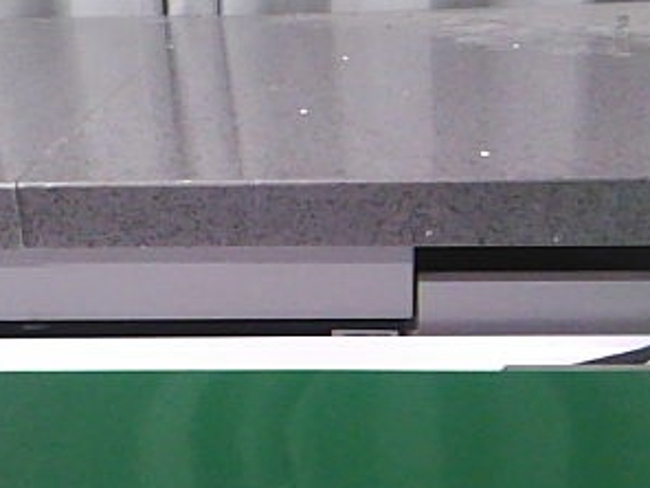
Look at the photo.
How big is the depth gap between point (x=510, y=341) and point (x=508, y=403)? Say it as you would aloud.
twenty-one centimetres

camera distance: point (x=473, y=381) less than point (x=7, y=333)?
yes

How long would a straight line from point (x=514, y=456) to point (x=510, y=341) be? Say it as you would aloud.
twenty-five centimetres

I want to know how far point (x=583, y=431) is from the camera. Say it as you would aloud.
thirty-nine centimetres

